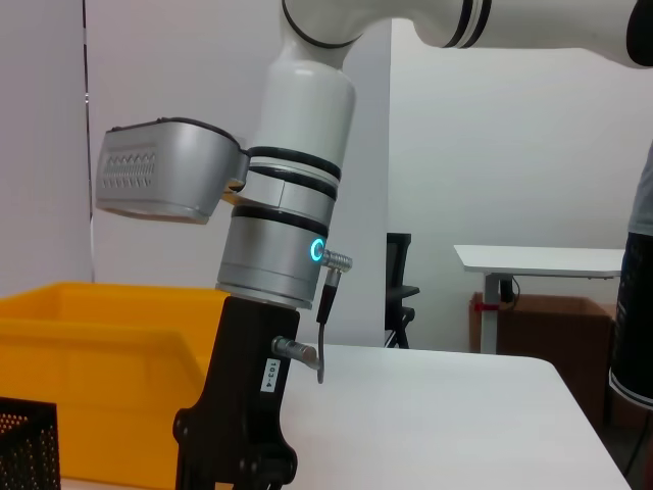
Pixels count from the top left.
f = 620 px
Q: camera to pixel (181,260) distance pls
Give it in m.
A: 0.828
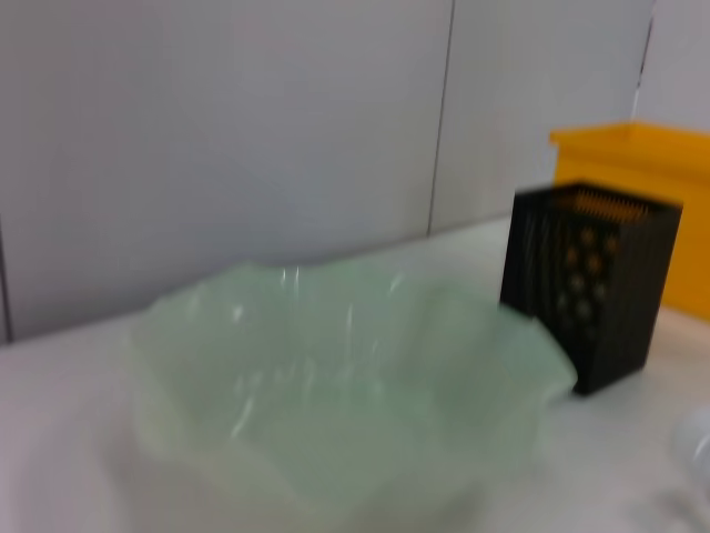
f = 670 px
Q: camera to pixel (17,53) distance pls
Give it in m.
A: 0.395
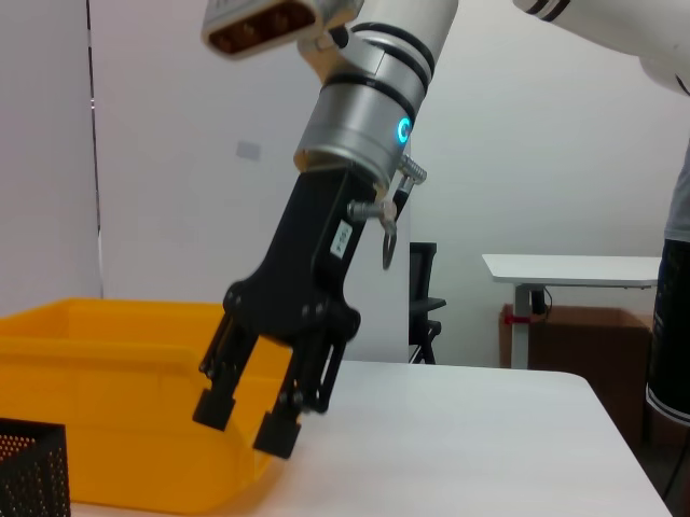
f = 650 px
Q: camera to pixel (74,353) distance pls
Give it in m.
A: 0.422
